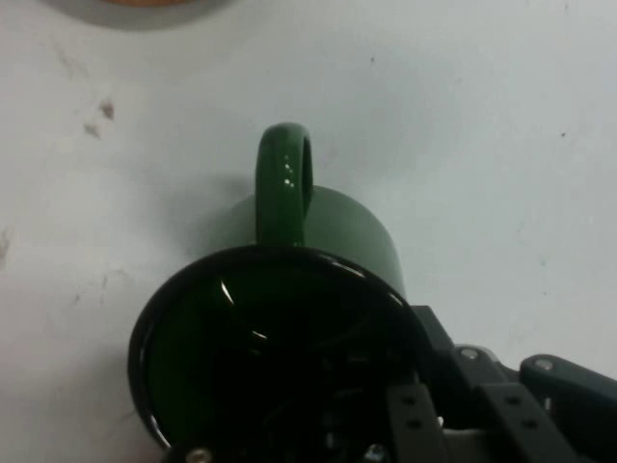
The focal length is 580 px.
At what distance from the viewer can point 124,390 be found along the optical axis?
297 millimetres

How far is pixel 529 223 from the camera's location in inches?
10.94

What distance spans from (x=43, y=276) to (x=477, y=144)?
0.714 ft

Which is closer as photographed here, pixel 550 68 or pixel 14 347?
pixel 550 68

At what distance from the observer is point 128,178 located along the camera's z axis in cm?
27.8

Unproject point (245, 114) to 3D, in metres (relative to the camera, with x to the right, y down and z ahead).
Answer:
(-0.030, -0.054, 0.271)

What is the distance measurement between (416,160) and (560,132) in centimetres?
6.6

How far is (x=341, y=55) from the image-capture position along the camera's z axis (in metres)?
0.27

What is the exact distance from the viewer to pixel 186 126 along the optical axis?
273mm

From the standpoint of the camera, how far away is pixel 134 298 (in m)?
0.29

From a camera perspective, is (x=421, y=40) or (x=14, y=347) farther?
(x=14, y=347)

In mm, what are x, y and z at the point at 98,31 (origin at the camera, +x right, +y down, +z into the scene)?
(-95, -90, 266)

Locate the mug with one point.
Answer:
(347, 227)

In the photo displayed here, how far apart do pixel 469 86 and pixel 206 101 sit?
0.12 meters

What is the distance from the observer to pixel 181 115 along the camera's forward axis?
0.27 m

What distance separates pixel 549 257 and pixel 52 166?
240 millimetres

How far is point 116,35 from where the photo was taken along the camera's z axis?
26.6 cm
